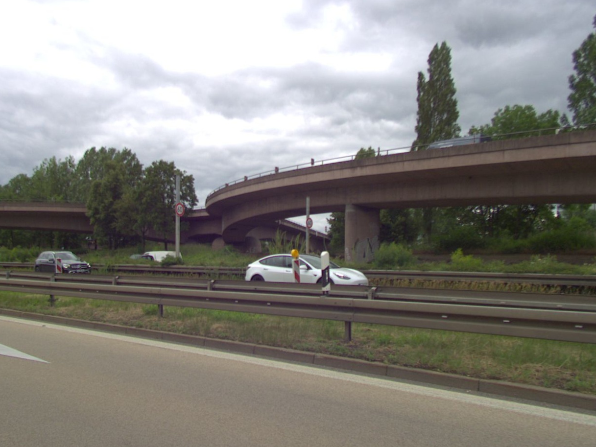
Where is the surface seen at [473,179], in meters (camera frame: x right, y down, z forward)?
(10.58, -2.56, 32.32)

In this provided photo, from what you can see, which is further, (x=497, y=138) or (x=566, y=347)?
(x=497, y=138)

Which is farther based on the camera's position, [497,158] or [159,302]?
[497,158]

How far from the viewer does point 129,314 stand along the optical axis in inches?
380

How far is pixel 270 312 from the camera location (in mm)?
7441

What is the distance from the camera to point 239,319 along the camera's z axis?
8486 mm

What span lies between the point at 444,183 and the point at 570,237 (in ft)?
33.4

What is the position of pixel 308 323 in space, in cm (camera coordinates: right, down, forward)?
(15, 158, 801)

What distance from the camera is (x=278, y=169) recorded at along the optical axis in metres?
44.8

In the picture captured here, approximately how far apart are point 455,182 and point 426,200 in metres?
2.19

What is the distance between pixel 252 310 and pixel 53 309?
19.6 feet

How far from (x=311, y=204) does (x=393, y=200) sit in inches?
344

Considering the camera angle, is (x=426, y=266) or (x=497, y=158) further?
(x=497, y=158)

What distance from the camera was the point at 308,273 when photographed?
16.2 metres

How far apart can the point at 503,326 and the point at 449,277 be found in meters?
11.7

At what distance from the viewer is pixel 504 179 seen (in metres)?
31.1

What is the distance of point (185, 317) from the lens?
8.82 metres

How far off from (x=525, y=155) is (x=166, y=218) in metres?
37.9

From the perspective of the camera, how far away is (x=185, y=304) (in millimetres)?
8542

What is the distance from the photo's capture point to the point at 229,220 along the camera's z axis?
198ft

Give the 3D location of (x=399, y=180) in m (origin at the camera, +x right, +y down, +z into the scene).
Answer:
(6.90, -2.83, 35.72)

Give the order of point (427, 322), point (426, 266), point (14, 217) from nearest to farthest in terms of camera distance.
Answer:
point (427, 322) < point (426, 266) < point (14, 217)

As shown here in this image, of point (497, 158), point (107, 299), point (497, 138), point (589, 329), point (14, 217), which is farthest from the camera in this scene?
point (14, 217)
